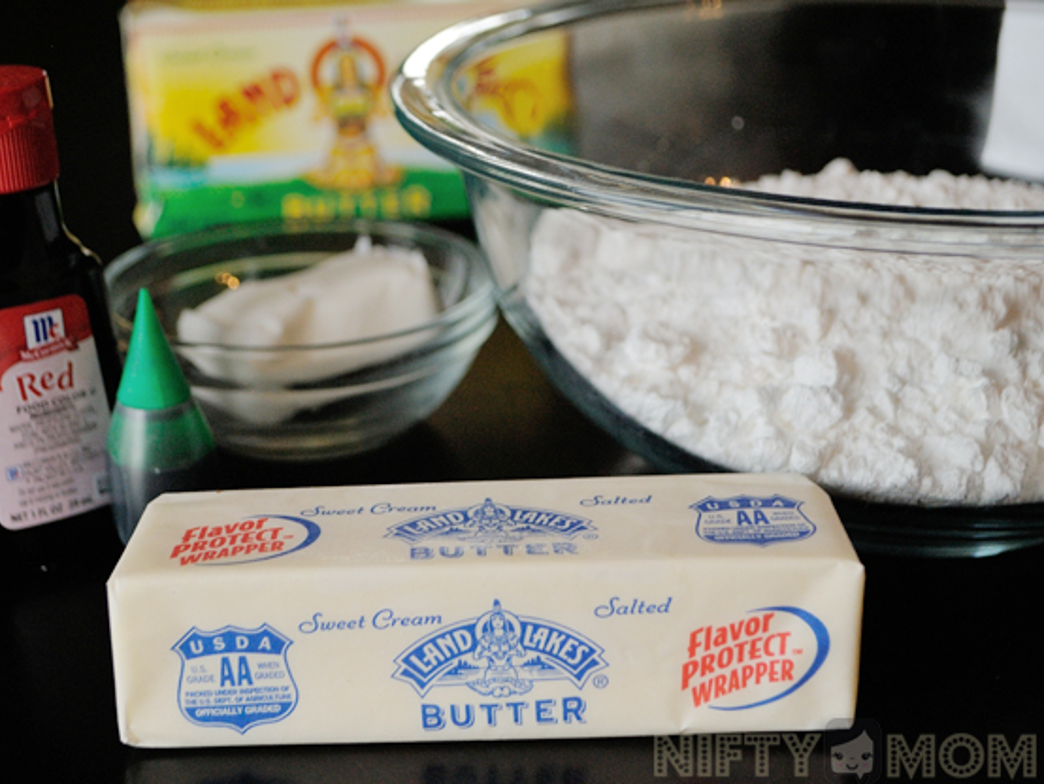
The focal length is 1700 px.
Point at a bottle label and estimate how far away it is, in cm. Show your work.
Position in the image: (48, 413)
Edge pixels: (44, 302), (51, 521)
Apparent size = √((51 − 44)² + (521 − 302)²) = 219 px
Actual size ≈ 4.4 cm
Distance from the camera = focal length × actual size ÷ apparent size = 1700 × 4.4 ÷ 219 = 34.2 cm
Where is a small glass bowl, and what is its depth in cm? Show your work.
Position in the image: (328, 398)
Edge pixels: (110, 308), (472, 357)
Apparent size = √((472 − 110)² + (357 − 308)²) = 365 px
Actual size ≈ 8.4 cm
Distance from the camera = focal length × actual size ÷ apparent size = 1700 × 8.4 ÷ 365 = 39.1 cm
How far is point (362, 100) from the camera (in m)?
0.529
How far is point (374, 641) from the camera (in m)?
0.296
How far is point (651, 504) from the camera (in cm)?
31.4
